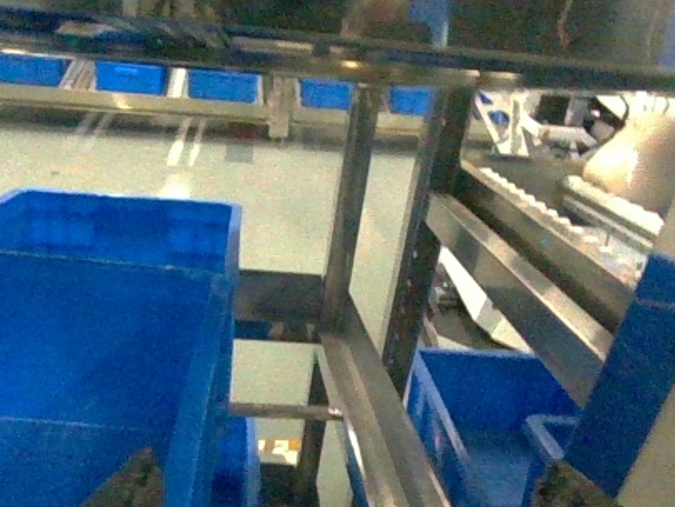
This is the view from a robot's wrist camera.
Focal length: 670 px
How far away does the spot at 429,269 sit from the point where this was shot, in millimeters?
971 mm
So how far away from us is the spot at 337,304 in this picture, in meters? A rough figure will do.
1.00 m
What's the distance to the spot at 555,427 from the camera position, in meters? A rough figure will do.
0.79 m
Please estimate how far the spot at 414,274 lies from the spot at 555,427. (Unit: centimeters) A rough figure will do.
30 cm
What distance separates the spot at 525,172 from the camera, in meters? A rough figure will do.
1.12 m
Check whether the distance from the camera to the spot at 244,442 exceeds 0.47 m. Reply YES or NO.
YES
